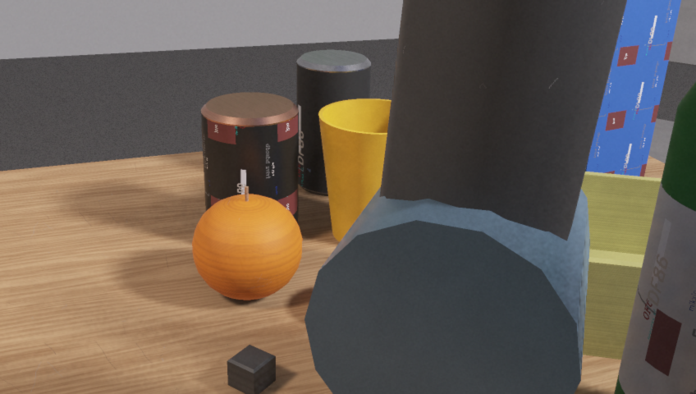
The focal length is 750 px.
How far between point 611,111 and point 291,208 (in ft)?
0.901

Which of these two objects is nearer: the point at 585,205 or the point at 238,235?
the point at 585,205

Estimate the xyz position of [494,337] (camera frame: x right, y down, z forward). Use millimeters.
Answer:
(48, 46, 247)

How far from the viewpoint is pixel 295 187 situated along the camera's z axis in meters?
0.589

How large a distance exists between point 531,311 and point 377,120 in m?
0.402

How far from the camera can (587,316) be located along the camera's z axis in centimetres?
46.8

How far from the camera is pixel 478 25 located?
22.5 cm

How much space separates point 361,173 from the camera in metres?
0.563

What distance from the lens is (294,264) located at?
51.0 centimetres

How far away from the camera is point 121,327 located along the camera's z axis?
1.610 feet

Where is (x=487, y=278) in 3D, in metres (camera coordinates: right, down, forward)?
(0.044, 0.026, 0.239)

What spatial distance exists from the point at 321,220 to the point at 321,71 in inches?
4.98

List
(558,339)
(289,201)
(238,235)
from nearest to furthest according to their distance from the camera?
1. (558,339)
2. (238,235)
3. (289,201)

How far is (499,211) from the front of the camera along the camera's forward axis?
0.247m

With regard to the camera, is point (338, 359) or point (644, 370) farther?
point (644, 370)

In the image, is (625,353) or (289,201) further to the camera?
(289,201)

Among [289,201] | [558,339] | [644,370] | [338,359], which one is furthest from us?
[289,201]

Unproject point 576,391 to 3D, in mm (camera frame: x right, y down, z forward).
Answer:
(135, 115, 446)

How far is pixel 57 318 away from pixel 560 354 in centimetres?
36.6

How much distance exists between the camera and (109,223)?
0.626 m

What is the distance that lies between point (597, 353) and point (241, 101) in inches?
12.33

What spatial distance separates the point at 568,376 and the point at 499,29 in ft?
0.370

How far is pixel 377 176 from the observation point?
0.563 metres
